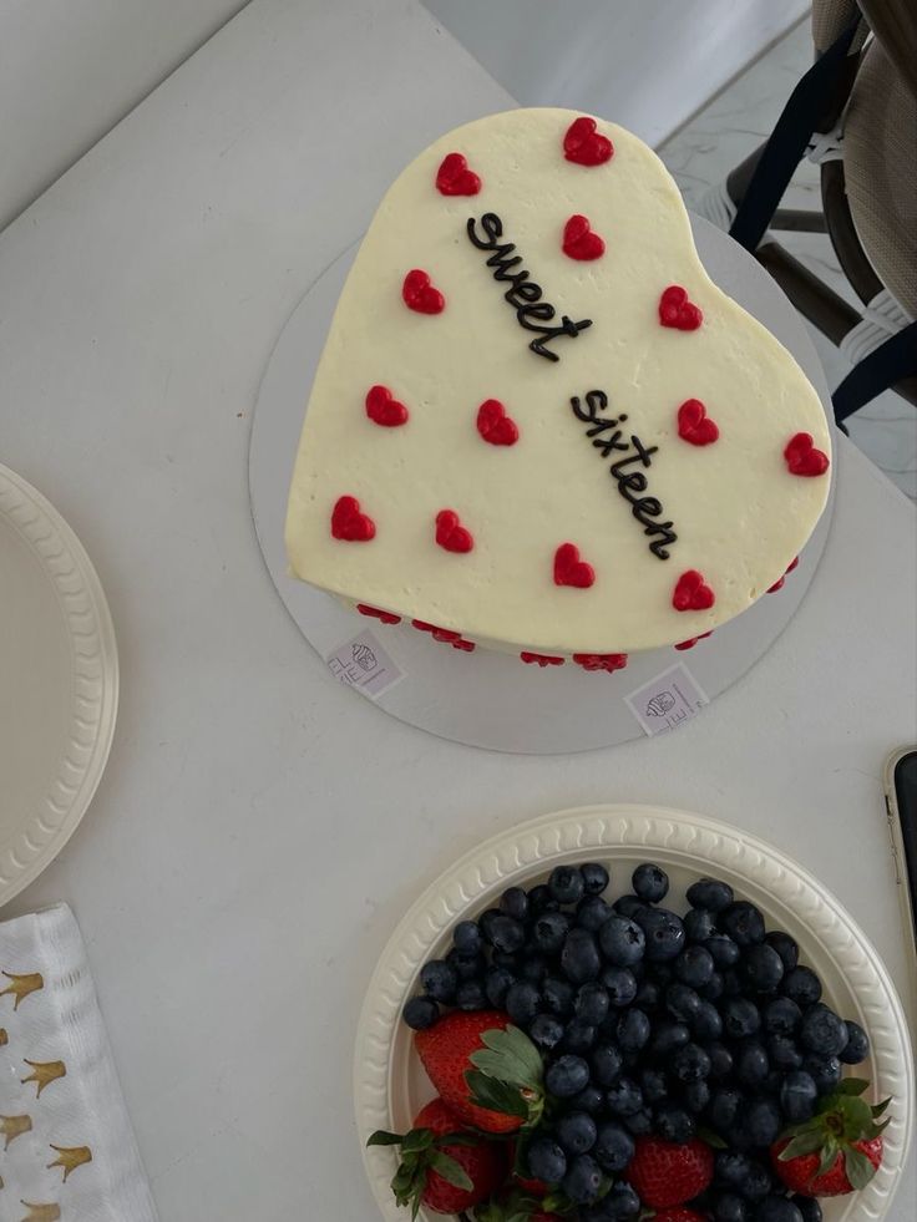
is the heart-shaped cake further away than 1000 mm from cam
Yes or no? no
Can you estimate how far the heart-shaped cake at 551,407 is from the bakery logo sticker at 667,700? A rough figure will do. about 144 mm
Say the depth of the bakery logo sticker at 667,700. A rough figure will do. about 716 mm
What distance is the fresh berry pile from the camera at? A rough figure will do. about 663 mm
